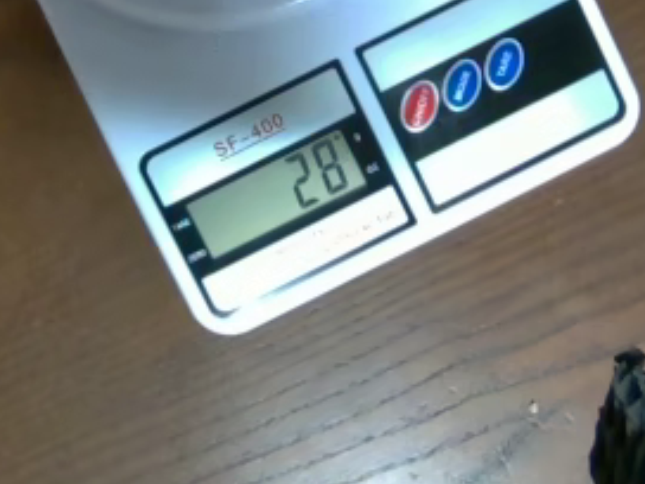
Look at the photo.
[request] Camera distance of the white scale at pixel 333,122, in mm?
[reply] 232 mm
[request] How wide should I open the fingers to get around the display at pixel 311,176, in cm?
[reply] 1.8 cm
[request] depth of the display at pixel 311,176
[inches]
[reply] 9.2 in
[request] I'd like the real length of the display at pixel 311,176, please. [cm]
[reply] 5.1 cm
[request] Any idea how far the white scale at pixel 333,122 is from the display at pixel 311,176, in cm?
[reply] 1.8 cm
